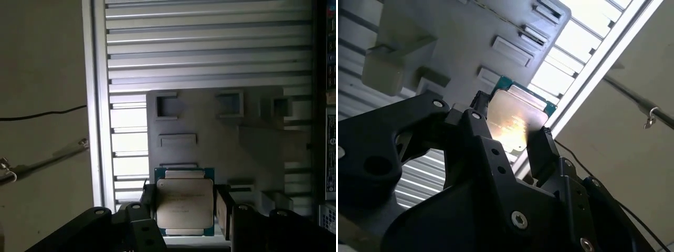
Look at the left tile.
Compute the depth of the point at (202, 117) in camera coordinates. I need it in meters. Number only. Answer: 0.328
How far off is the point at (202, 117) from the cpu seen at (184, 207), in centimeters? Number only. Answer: 19.3
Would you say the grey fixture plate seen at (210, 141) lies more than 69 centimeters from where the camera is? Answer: nope
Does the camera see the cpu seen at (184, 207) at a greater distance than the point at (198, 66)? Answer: nope
